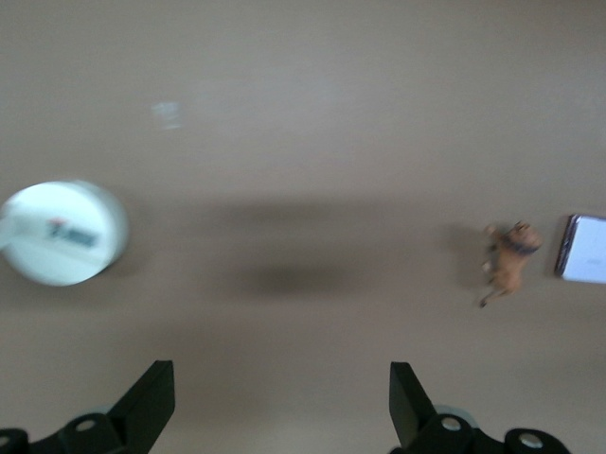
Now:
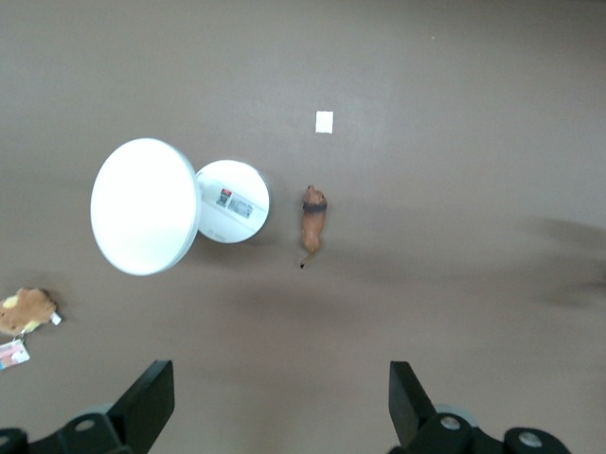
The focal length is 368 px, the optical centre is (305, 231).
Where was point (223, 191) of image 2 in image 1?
[50, 222]
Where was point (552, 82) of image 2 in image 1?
[449, 27]
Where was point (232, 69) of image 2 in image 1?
[32, 60]
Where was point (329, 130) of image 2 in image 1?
[178, 125]
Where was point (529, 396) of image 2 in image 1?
[472, 399]
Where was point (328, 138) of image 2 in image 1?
[178, 135]
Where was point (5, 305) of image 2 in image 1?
out of view
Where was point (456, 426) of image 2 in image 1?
on the gripper
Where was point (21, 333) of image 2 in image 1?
out of view
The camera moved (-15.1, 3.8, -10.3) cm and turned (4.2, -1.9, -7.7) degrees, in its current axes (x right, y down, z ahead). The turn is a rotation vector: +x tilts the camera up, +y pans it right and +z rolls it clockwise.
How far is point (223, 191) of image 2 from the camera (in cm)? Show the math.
In image 1: (50, 222)
Lens distortion: small
Corrected for the turn = (50, 222) rotated by (-4.2, 1.9, 7.7) degrees = (70, 216)
Shift in x = 70 - 223 = -153 px
Pixels from centre = 70 - 305 = -235 px
Depth = (focal length * move right - pixels from centre * move ahead) / shift = (368 * (-15.1) - (-235) * (-10.3)) / (-153) = (-5556.8 - 2420.5) / (-153) = -7977.3 / (-153) = 52.1 cm
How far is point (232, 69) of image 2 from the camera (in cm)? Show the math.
In image 1: (32, 60)
Lens distortion: small
Corrected for the turn = (32, 60) rotated by (-4.2, 1.9, 7.7) degrees = (81, 63)
Shift in x = 81 - 232 = -151 px
Pixels from centre = 81 - 305 = -224 px
Depth = (focal length * move right - pixels from centre * move ahead) / shift = (368 * (-15.1) - (-224) * (-10.3)) / (-151) = (-5556.8 - 2307.2) / (-151) = -7864 / (-151) = 52.1 cm
